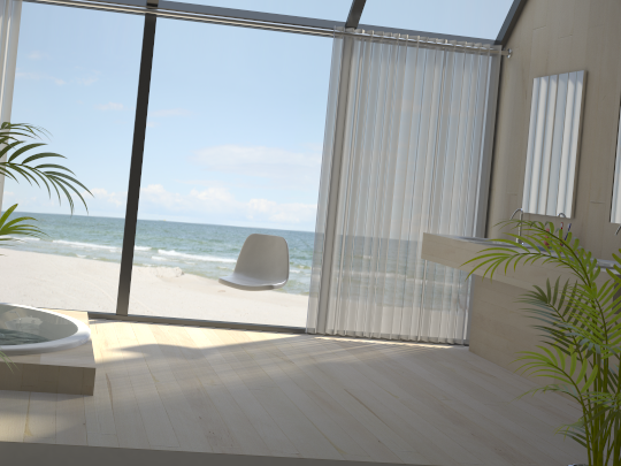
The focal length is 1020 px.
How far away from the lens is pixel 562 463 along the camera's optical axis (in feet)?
14.4

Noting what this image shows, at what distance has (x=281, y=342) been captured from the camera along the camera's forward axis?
21.7 feet

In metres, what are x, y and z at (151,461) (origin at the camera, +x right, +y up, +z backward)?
(-0.60, -0.85, -3.84)

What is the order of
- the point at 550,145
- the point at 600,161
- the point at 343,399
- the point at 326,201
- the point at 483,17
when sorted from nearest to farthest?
1. the point at 343,399
2. the point at 600,161
3. the point at 550,145
4. the point at 326,201
5. the point at 483,17

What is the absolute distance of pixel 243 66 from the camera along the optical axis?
17.0 metres

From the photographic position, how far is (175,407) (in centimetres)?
453

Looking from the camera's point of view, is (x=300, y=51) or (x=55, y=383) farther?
(x=300, y=51)

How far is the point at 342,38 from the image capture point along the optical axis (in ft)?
22.4

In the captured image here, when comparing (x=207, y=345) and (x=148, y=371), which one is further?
(x=207, y=345)

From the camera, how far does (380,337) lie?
23.5ft

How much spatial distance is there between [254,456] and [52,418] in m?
0.85

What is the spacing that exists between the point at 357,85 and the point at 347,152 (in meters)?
0.46

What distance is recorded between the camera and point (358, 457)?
409 centimetres

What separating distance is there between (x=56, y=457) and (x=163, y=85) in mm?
13558

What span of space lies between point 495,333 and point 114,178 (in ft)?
36.2

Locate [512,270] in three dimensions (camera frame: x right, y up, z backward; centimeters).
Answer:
(108, -20, -566)

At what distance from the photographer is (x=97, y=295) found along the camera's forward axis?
16833 mm

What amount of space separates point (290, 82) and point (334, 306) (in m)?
10.6

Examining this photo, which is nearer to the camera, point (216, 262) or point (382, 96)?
point (382, 96)

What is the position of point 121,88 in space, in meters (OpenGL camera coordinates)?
(-3.15, 2.41, -16.66)

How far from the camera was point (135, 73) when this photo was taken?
16.7 m

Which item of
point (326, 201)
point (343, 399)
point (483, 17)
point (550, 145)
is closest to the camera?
point (343, 399)

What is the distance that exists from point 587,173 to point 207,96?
38.0ft
